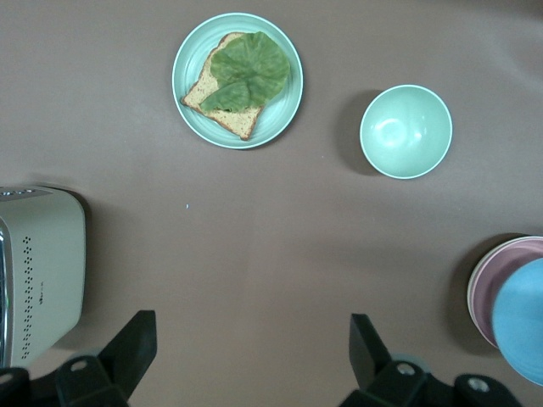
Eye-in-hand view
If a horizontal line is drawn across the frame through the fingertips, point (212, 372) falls below it.
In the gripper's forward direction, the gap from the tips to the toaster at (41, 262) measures 27.3 centimeters.
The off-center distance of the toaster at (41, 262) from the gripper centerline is 30.4 centimeters left.
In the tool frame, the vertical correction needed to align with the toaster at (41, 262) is 3.7 centimeters down.
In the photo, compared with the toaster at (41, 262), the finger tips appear lower.
